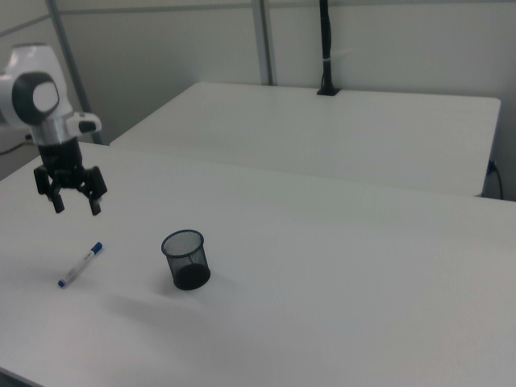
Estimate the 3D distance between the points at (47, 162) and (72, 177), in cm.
5.8
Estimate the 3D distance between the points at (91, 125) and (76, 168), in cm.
9.4
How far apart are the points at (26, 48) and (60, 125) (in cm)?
14.7
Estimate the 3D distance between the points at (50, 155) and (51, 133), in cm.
4.9
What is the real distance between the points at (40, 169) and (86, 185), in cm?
10.6
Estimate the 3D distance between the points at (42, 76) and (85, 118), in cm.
12.8
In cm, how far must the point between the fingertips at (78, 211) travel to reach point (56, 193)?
6.0
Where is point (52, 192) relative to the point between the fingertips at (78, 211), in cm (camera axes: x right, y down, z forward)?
-4.9, -4.2, -2.0
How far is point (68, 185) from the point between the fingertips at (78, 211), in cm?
6.9
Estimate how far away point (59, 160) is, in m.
0.961
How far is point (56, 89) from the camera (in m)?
0.884
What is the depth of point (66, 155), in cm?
96.3
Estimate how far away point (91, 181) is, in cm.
98.8
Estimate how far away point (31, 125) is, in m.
0.847
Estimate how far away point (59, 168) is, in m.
0.967
